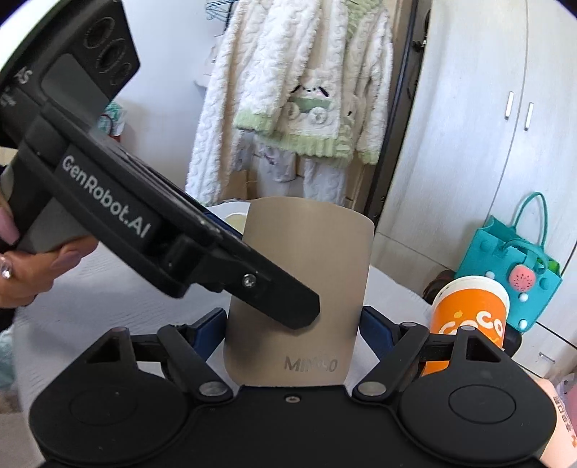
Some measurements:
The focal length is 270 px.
Camera distance of the point at (370, 121)? Reply in plain English.

It's 78 centimetres away.

Guess how far the point at (377, 305) is from the lens. Reply in plain English.

It's roughly 28 centimetres from the lens.

Of the point at (261, 53) and the point at (408, 155), which sits deeper in the scene? Reply in plain English.

The point at (408, 155) is the more distant one.

depth from camera for the point at (111, 72)
Reply in plain English.

I'd say 10 centimetres.

Tell me how far into the scene the point at (442, 45) sits, measured from the camera. Reply in plain English.

57 centimetres or so.

Depth reading at the point at (137, 142)? Reply in plain English.

It's 108 centimetres away.

How far is it from the point at (111, 72) over to the point at (370, 121)? Reply in plain English.

roughly 84 centimetres

How far is the point at (137, 142) from the point at (377, 305)? Reply in plain English.

It's about 131 centimetres.

